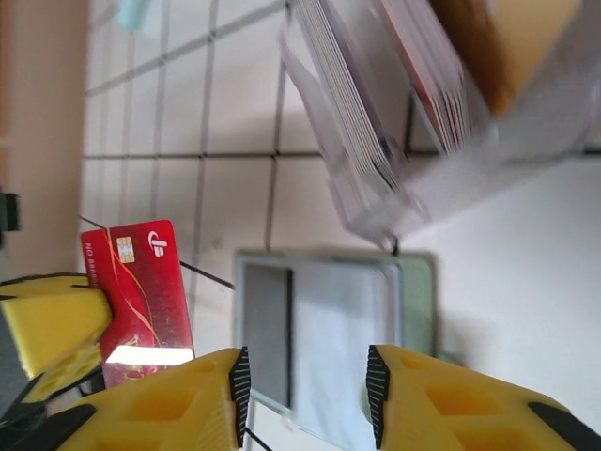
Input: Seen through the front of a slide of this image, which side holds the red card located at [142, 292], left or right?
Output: Left
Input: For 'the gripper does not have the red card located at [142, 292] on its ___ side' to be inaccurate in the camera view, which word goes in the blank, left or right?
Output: Left
